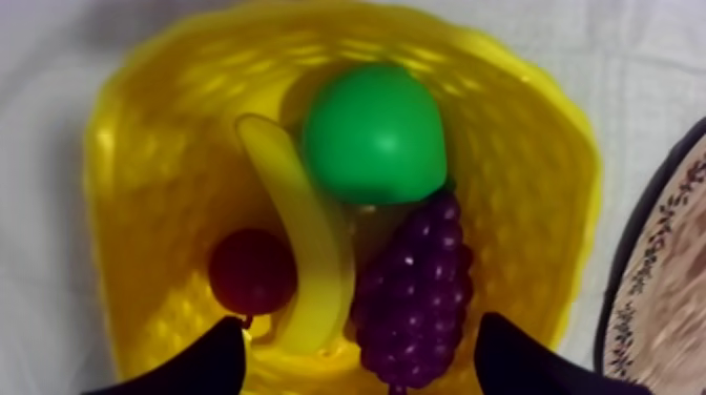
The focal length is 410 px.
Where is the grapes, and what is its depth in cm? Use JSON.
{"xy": [415, 279], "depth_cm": 20.6}
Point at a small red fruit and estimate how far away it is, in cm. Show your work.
Location: (249, 272)
Edge pixels: (231, 234), (274, 311)
Size in pixels = sqrt((274 - 231)^2 + (311 - 234)^2) = 88 px
Physical size: about 4.8 cm
Depth = focal length * physical size / size in pixels = 410 * 4.8 / 88 = 22.4 cm
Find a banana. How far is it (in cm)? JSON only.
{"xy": [304, 242], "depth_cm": 20.9}
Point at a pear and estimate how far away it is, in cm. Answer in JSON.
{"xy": [373, 134], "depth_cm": 17.3}
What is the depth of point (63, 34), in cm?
19.6
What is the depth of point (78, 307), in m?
0.258
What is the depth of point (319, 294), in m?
0.218
